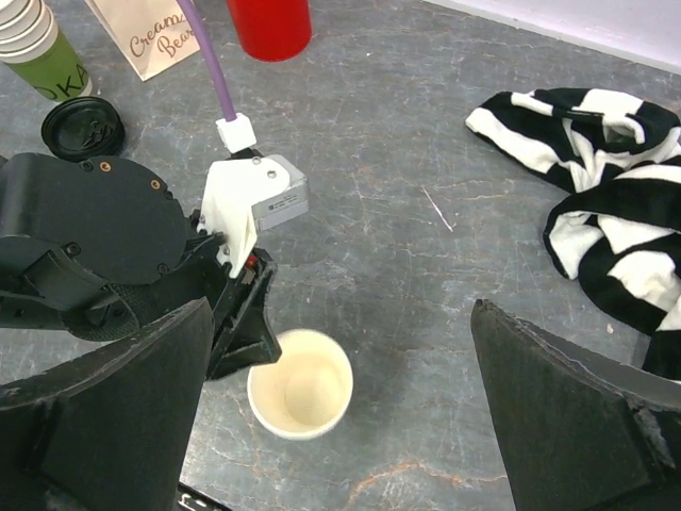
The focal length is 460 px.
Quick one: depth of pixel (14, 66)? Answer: 0.552 m from the camera.
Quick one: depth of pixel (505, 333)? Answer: 0.118 m from the camera.
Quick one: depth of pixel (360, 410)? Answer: 0.480 m from the camera.
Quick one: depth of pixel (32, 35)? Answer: 0.526 m from the camera.
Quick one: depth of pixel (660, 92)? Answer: 0.595 m from the camera.
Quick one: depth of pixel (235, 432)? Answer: 0.479 m from the camera.
